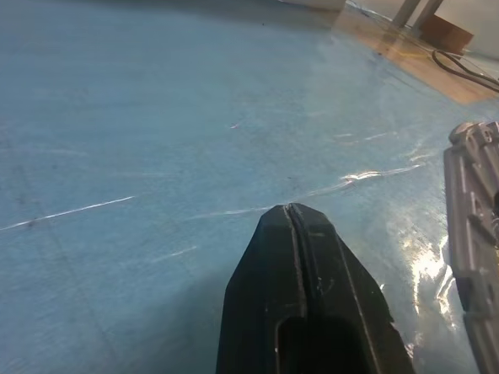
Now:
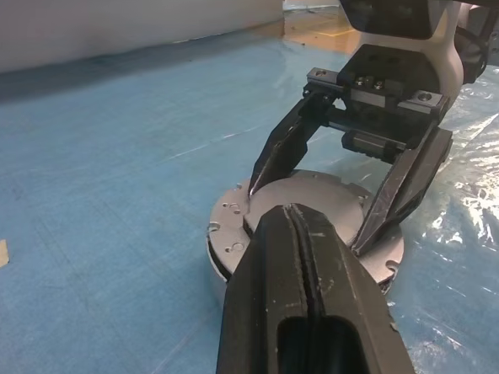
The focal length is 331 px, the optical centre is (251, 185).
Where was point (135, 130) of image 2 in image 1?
[223, 115]
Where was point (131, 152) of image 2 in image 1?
[233, 165]
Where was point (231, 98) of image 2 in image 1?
[339, 106]
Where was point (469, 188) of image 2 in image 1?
out of view
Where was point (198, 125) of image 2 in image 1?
[316, 141]
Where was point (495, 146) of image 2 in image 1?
out of view
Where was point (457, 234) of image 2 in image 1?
out of view
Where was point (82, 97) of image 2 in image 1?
[124, 21]
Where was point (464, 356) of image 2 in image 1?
out of view
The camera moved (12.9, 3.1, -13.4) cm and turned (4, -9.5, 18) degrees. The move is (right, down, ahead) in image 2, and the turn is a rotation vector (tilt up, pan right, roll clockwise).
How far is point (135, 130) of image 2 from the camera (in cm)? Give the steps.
Same point in image 1: (223, 115)
Lens distortion: small
Without the rotation = (223, 115) rotated by (-4, 9.5, -18) degrees = (261, 142)
Parallax in x = 261 - 135 = 126 px
Pixels from centre = 261 - 251 = 10 px
Depth = (focal length × move right - pixels from centre × move ahead) / parallax = (331 × 12.9 - 10 × (-13.4)) / 126 = (4269.9 - (-134)) / 126 = 4403.9 / 126 = 35.0 cm
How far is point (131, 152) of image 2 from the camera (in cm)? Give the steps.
Same point in image 1: (233, 165)
Lens distortion: small
Without the rotation = (233, 165) rotated by (-4, 9.5, -18) degrees = (285, 186)
Parallax in x = 285 - 131 = 154 px
Pixels from centre = 285 - 251 = 34 px
Depth = (focal length × move right - pixels from centre × move ahead) / parallax = (331 × 12.9 - 34 × (-13.4)) / 154 = (4269.9 - (-455.6)) / 154 = 4725.5 / 154 = 30.7 cm
